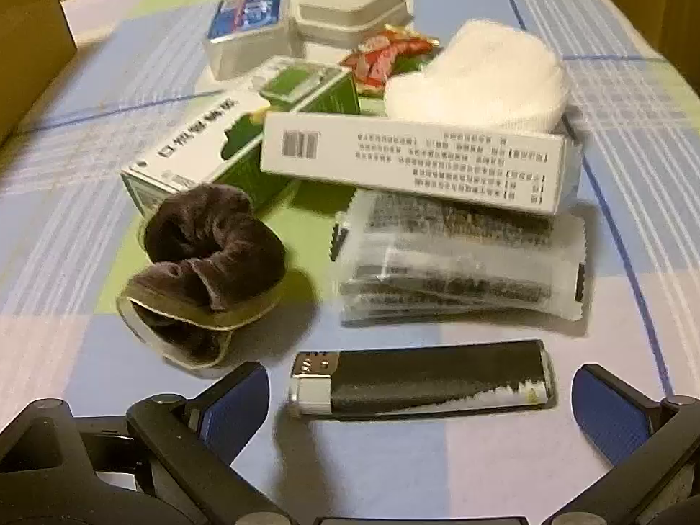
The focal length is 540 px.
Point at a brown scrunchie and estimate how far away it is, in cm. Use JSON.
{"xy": [206, 273], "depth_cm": 16.6}
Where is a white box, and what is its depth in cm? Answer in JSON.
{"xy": [415, 161], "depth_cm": 19.3}
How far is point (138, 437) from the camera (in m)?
0.077
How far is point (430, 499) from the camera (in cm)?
14.6
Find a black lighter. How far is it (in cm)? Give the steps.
Location: (422, 381)
Endpoints: (288, 388), (554, 375)
Span in the image = sqrt((554 - 288)^2 + (388 - 375)^2) = 266 px
True span: about 8.4 cm
Distance = focal length * true span / span in the image = 540 * 8.4 / 266 = 17.1 cm
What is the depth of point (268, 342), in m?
0.189
